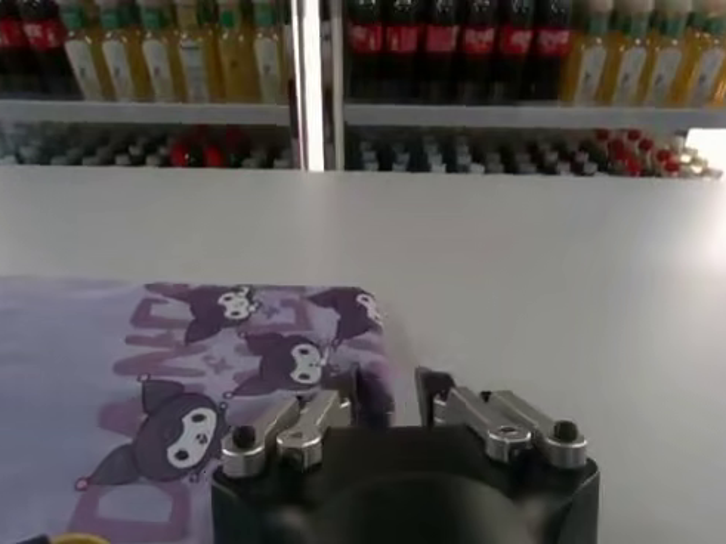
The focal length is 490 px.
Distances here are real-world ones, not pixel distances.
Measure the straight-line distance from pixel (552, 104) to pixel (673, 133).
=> Somewhere around 19.8 inches.
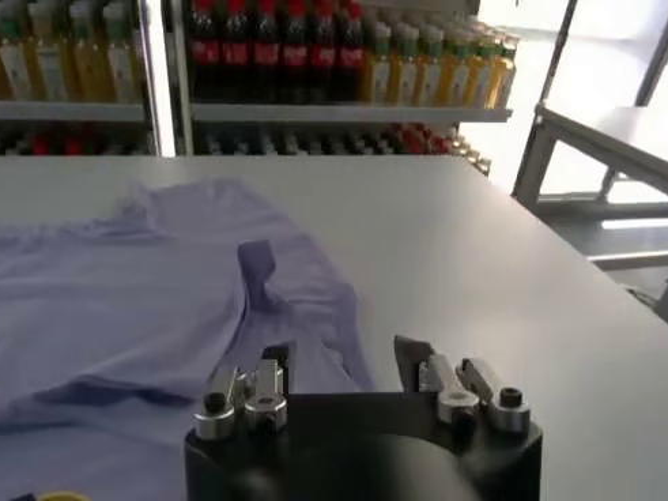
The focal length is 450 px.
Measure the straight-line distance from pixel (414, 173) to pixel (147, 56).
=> Somewhere around 24.7 inches.
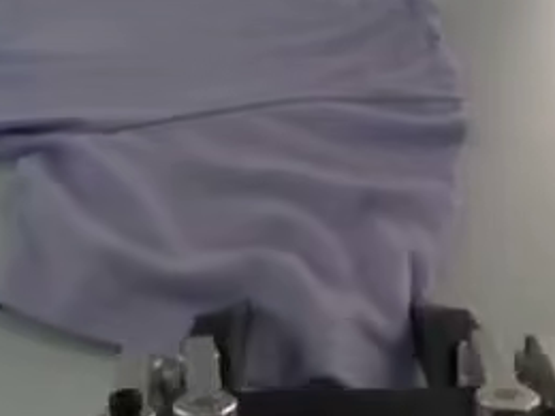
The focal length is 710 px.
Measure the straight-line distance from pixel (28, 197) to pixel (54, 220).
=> Somewhere around 0.7 inches.
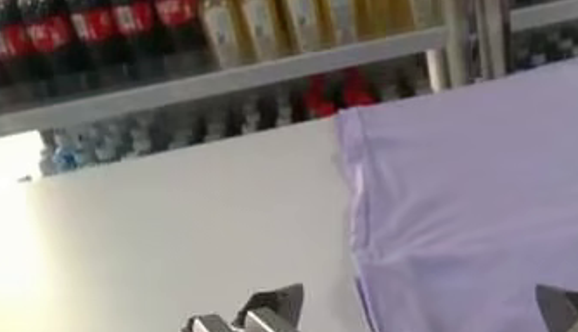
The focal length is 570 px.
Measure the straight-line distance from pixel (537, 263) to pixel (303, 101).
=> Somewhere around 38.5 inches.
